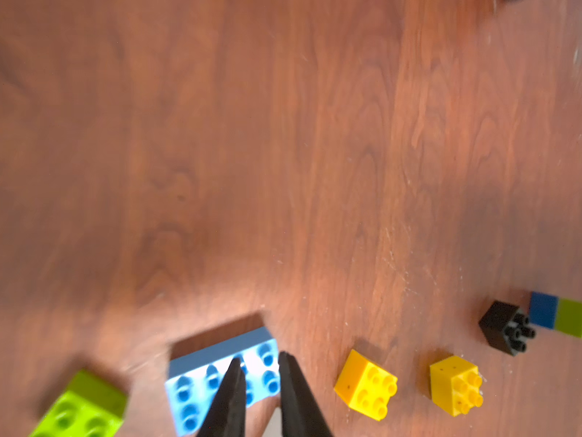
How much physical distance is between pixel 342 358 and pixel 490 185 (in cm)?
20.3

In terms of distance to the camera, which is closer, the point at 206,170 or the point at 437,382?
the point at 206,170

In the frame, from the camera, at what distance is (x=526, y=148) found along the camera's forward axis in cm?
26.7

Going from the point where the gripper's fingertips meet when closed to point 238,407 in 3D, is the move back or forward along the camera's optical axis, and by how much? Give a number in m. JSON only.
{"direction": "back", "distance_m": 0.020}

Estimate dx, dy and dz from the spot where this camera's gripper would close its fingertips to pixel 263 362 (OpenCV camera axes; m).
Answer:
(-0.007, 0.028, 0.048)

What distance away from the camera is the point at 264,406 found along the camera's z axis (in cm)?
16.5

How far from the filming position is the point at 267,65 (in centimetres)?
16.0

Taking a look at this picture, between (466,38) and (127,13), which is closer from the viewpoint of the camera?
(127,13)

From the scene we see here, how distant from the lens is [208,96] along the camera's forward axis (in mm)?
146

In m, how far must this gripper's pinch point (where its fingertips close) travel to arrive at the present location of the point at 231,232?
0.079

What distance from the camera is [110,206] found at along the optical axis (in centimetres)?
12.6

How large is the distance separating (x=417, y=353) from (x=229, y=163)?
21.3 cm

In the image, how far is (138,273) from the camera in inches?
5.22

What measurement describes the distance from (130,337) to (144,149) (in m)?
0.101

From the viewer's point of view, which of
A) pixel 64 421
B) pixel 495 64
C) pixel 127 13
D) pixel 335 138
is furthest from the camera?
pixel 495 64

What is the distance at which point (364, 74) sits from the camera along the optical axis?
0.190 metres

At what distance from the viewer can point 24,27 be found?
0.110 metres

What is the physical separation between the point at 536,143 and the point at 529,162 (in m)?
0.020

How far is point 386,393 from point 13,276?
9.25 inches

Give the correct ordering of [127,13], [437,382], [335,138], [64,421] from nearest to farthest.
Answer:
[64,421], [127,13], [335,138], [437,382]

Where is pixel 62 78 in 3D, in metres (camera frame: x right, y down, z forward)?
(-0.120, -0.069, 0.116)

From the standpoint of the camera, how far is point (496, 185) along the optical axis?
0.252 metres

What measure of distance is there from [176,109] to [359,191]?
5.34 inches

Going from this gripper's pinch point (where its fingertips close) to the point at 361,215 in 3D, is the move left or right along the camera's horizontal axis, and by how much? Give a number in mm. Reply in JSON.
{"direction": "right", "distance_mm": 62}

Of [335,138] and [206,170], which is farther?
[335,138]

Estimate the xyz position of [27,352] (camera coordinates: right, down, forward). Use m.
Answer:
(-0.137, 0.065, 0.112)

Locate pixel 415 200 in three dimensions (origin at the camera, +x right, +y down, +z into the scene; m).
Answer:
(0.101, -0.013, 0.213)
